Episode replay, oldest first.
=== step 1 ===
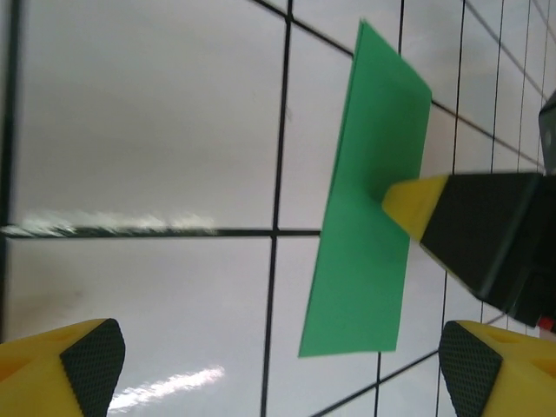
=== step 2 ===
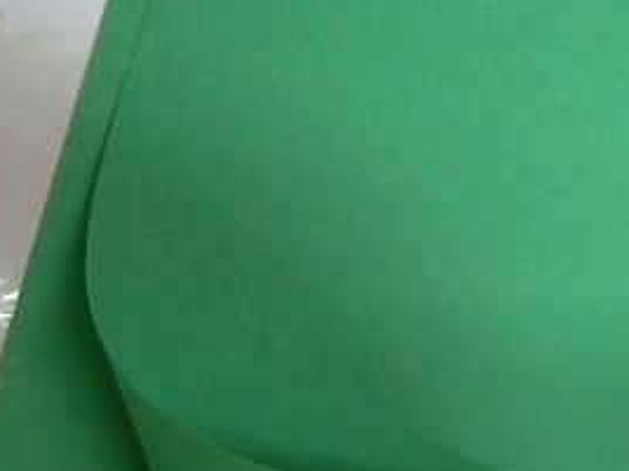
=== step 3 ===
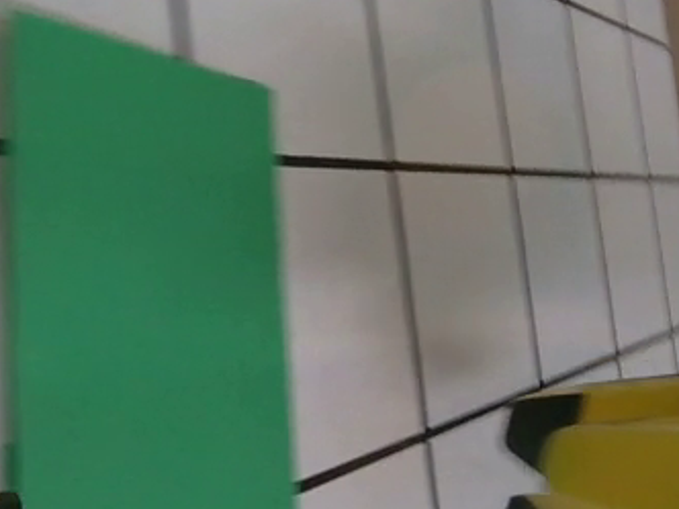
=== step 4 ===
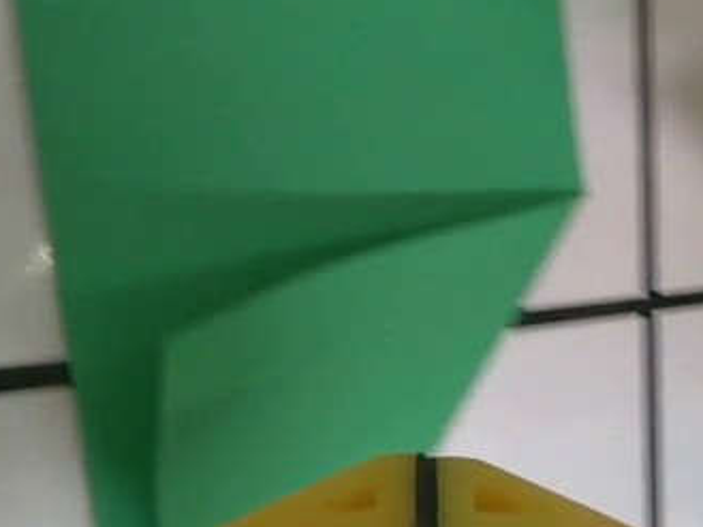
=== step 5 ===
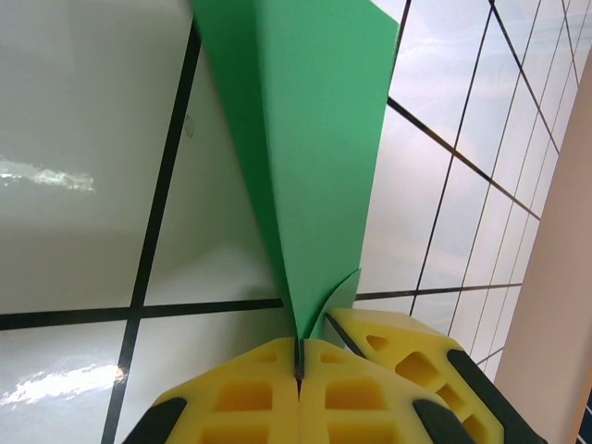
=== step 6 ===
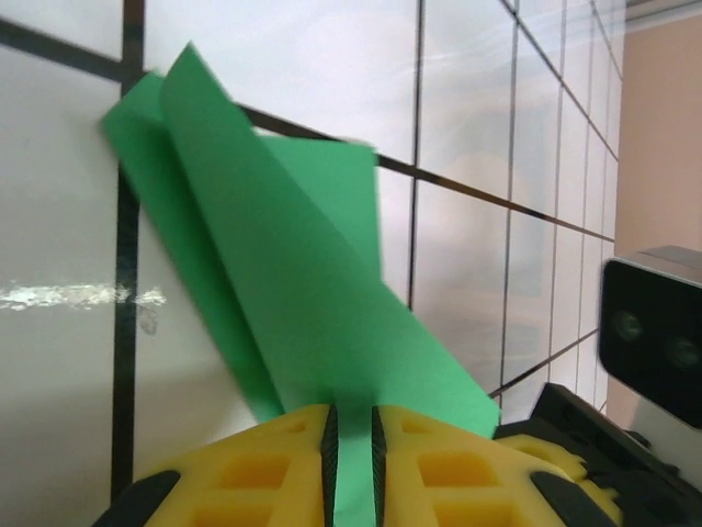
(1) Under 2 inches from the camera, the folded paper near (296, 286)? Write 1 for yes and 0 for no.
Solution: 0
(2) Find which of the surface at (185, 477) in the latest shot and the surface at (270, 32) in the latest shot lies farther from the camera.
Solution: The surface at (270, 32) in the latest shot.
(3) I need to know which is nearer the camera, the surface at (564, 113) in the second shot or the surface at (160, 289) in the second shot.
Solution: The surface at (160, 289) in the second shot.
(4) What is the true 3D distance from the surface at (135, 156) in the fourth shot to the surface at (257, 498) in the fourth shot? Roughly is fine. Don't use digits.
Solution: Two inches.
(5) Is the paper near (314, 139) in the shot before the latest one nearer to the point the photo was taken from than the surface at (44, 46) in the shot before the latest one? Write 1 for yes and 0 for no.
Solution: 0
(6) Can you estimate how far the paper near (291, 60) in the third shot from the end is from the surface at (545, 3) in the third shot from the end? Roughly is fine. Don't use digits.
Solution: Two inches.
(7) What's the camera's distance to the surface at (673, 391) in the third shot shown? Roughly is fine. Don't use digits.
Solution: Nine inches.
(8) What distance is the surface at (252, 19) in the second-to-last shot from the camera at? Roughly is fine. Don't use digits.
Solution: Four inches.
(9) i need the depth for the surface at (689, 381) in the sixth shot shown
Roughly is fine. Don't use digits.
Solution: Five inches.
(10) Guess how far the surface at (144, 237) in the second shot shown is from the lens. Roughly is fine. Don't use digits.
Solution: Three inches.
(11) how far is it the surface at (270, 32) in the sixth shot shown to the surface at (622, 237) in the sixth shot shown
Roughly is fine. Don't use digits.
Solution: Twenty-four inches.
